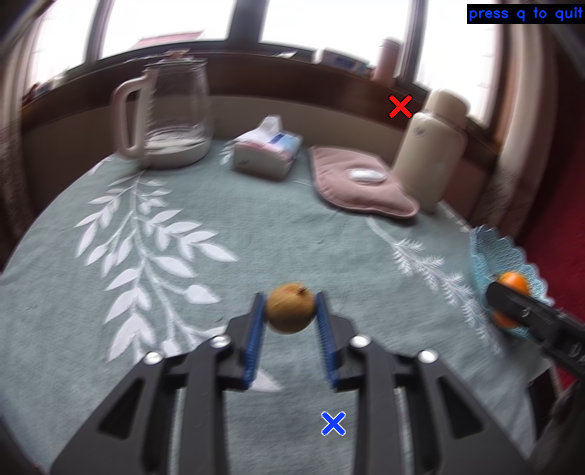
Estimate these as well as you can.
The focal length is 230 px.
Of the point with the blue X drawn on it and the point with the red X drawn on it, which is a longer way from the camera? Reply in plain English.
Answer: Seen from the camera, of the point with the blue X drawn on it and the point with the red X drawn on it the further one is the point with the red X drawn on it.
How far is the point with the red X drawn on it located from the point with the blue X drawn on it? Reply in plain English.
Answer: distance from the point with the red X drawn on it to the point with the blue X drawn on it is roughly 69.3 centimetres
